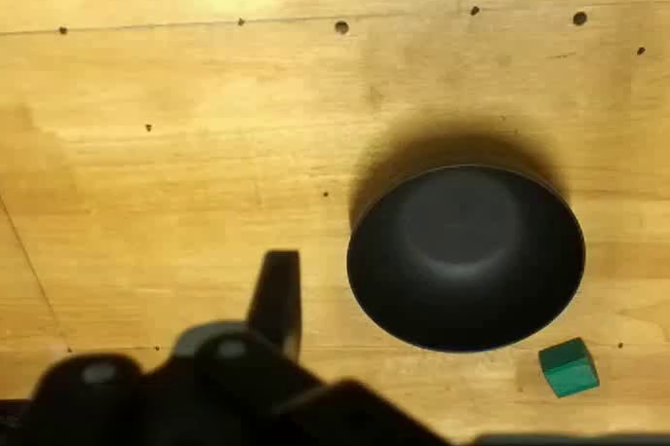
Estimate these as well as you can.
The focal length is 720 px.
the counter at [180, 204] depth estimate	23.5in
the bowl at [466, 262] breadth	7.2in
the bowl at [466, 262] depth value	24.3in
